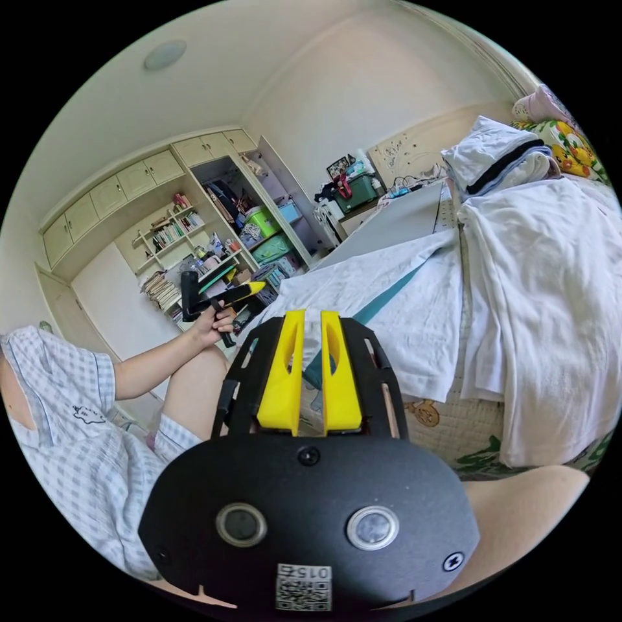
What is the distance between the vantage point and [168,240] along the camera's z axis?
2.355m

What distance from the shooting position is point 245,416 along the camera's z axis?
0.199 ft

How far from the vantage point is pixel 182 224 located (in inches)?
99.01

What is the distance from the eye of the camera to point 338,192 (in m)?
2.349

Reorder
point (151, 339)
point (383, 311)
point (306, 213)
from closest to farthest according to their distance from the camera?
1. point (383, 311)
2. point (151, 339)
3. point (306, 213)

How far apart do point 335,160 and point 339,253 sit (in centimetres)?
269.4

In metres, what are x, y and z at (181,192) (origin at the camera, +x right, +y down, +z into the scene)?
(-2.466, -2.366, 2.408)

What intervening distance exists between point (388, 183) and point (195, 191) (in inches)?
120.38

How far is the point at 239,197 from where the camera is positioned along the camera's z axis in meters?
2.950

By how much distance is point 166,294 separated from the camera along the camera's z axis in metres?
2.116

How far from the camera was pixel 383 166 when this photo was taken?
195.7cm

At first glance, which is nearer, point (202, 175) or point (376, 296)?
point (376, 296)

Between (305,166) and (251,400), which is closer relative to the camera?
(251,400)

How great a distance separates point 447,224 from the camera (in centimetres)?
42.2

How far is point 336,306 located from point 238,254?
288.7cm

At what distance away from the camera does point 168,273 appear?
2390mm

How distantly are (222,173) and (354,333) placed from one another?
4331mm

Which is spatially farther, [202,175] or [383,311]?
[202,175]

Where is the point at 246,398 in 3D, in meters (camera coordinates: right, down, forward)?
(-0.027, 0.031, 0.067)

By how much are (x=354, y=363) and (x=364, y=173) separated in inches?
114.73

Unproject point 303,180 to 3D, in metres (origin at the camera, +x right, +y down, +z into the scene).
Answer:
(-0.169, -2.519, 2.776)

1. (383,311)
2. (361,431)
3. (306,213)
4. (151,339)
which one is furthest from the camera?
(306,213)

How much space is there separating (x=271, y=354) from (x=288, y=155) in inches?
151.66
